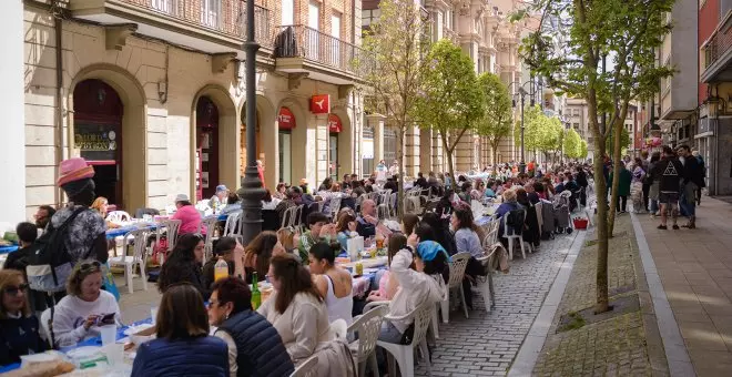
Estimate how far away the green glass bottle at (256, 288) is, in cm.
596.1
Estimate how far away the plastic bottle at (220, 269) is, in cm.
634.0
